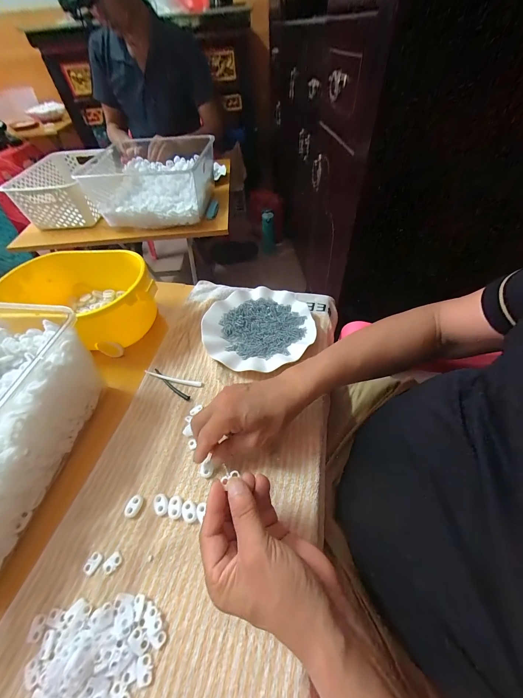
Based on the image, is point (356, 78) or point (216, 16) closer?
point (356, 78)

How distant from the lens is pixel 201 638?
23.7 cm

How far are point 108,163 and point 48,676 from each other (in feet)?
3.608

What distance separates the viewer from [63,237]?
0.768m

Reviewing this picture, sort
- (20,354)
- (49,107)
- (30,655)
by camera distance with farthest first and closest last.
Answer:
(49,107) → (20,354) → (30,655)

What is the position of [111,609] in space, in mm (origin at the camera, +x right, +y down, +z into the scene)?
(-141, 244, 249)

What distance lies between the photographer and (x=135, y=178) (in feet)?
2.597

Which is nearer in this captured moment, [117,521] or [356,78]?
[117,521]

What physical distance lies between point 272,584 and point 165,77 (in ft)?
4.655

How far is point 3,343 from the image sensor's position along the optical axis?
32.9 cm

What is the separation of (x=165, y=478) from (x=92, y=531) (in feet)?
0.286

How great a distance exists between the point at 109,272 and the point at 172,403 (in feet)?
0.952

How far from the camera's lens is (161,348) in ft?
1.486

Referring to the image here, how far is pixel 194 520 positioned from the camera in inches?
11.42

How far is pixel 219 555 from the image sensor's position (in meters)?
0.219

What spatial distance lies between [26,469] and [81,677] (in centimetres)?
18.7

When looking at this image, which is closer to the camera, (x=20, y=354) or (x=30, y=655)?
(x=30, y=655)

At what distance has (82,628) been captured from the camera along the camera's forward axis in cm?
24.1

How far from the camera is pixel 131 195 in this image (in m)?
0.730

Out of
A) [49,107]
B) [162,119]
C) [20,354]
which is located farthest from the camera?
[49,107]

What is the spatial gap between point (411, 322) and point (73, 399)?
17.32 inches

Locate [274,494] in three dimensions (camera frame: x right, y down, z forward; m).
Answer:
(0.015, 0.166, 0.305)

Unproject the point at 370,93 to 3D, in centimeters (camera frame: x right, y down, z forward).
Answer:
(23.1, -53.9, 56.2)
